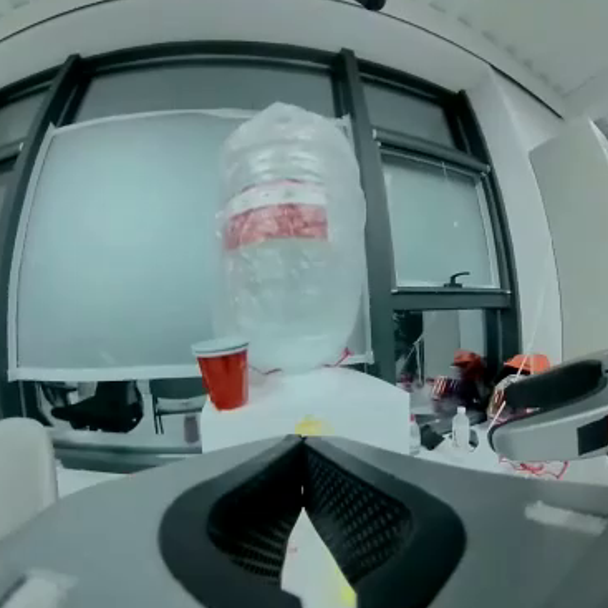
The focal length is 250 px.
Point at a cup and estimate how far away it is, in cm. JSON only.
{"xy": [224, 376], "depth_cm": 28.5}
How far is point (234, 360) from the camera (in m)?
0.285
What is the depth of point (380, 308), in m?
1.001
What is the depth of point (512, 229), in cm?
114.3
